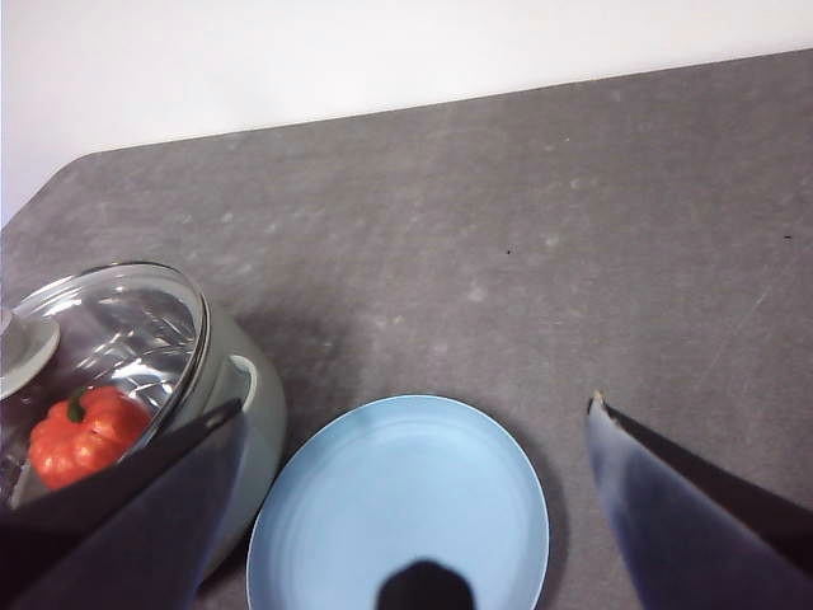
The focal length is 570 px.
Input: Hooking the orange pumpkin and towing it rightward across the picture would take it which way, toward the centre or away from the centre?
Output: Toward the centre
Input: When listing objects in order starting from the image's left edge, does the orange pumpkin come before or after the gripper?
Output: Before
